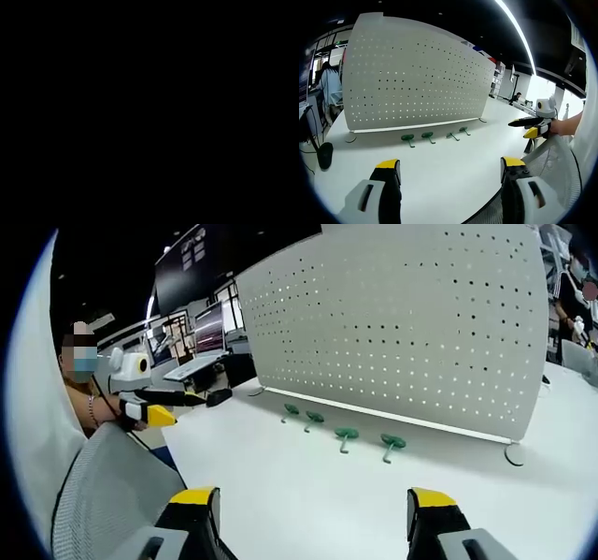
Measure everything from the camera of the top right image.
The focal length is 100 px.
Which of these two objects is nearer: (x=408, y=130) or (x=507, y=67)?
(x=408, y=130)

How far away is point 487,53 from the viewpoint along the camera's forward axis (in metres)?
3.65

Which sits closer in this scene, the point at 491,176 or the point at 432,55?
the point at 491,176

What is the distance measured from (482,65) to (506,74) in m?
5.42

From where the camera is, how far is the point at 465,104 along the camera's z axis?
494 mm

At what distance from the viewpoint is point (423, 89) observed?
0.34 meters

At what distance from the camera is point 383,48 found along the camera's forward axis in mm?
192

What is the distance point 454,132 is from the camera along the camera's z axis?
0.41 m

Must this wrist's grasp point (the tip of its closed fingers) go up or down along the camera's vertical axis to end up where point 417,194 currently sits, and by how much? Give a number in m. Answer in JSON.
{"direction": "down", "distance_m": 0.115}

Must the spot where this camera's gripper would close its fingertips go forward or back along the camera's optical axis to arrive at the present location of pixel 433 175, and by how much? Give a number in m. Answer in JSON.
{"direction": "forward", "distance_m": 0.079}

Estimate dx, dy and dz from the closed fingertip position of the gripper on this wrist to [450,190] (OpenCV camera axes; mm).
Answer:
(3, 119, 48)

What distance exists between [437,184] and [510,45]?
163.75 inches

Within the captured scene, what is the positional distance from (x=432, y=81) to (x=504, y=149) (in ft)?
1.31

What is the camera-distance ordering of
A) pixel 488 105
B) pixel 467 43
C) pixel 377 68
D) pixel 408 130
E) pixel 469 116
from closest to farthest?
pixel 377 68, pixel 408 130, pixel 469 116, pixel 488 105, pixel 467 43

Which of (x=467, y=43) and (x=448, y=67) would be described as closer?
(x=448, y=67)

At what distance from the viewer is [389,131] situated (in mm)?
308

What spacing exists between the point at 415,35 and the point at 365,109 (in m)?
0.28

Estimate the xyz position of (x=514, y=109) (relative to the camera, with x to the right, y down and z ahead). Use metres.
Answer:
(1.115, -0.080, 1.439)

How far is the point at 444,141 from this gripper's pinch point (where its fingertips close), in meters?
0.22

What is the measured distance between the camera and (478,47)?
3.24 metres

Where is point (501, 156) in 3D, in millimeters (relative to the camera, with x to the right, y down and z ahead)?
(192, 159, 309)

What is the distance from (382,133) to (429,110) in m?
0.20

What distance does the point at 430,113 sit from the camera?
397 millimetres

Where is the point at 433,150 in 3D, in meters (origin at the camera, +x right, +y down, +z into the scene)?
(-0.049, 0.111, 0.289)

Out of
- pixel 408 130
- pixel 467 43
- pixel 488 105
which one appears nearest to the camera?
pixel 408 130

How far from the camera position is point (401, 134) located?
12.54 inches

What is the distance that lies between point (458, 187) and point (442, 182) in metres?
0.04
